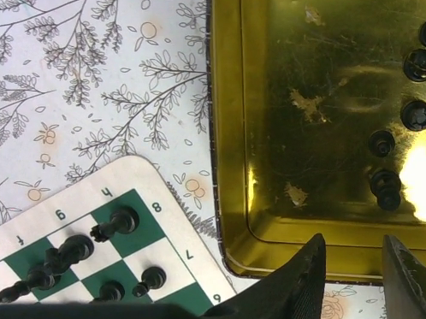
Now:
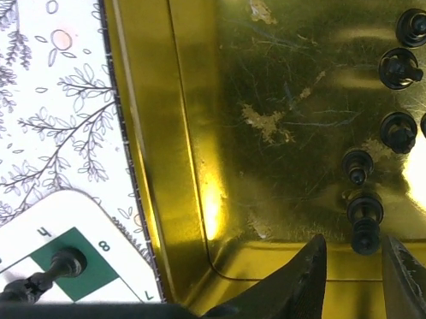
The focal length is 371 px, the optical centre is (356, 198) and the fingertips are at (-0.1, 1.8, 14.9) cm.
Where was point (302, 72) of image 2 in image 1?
[342, 65]
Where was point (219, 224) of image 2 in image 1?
[260, 191]
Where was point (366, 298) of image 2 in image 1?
[378, 258]
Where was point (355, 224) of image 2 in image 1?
[378, 189]
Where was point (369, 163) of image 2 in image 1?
[392, 141]
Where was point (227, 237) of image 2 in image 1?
[266, 202]
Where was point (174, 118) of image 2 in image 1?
[237, 95]
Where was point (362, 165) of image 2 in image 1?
[387, 140]
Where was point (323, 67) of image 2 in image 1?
[359, 62]
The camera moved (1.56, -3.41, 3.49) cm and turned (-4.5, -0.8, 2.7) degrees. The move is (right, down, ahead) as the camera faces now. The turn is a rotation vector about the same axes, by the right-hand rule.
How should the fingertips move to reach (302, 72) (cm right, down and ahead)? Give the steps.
Same point in image 1: (342, 65)
Lens distortion: small
Without the rotation = (342, 65) rotated by (4.5, 0.8, -2.7) degrees = (340, 32)
Parallax in y = 32 − 72 = -40 px
Pixels from centre = 32 − 198 = -166 px
Depth = (focal length × move down − pixels from centre × move ahead) ÷ parallax = (371 × (-3.41) − (-166) × 3.49) ÷ (-40) = (-1265.11 − (-579.34)) ÷ (-40) = -685.77 ÷ (-40) = 17.1 cm
Right of the camera = (x − centre x) × depth ÷ focal length = (302 − 356) × 17.1 ÷ 371 = -2.5 cm
Down from the camera = (y − centre y) × depth ÷ focal length = (72 − 198) × 17.1 ÷ 371 = -5.8 cm
From the fingertips = (right, down, depth) − fingertips = (-2.5, -5.8, 17.1) − (-0.1, 1.8, 14.9) = (-2.4, -7.6, 2.2) cm
Between the fingers? no
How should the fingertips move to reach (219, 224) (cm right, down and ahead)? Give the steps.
Same point in image 1: (260, 191)
Lens distortion: small
Without the rotation = (260, 191) rotated by (4.5, 0.8, -2.7) degrees = (264, 166)
Parallax in y = 166 − 224 = -58 px
Pixels from centre = 166 − 198 = -32 px
Depth = (focal length × move down − pixels from centre × move ahead) ÷ parallax = (371 × (-3.41) − (-32) × 3.49) ÷ (-58) = (-1265.11 − (-111.68)) ÷ (-58) = -1153.43 ÷ (-58) = 19.9 cm
Right of the camera = (x − centre x) × depth ÷ focal length = (219 − 356) × 19.9 ÷ 371 = -7.3 cm
Down from the camera = (y − centre y) × depth ÷ focal length = (224 − 198) × 19.9 ÷ 371 = 1.4 cm
From the fingertips = (right, down, depth) − fingertips = (-7.3, 1.4, 19.9) − (-0.1, 1.8, 14.9) = (-7.2, -0.4, 5.0) cm
Between the fingers? no
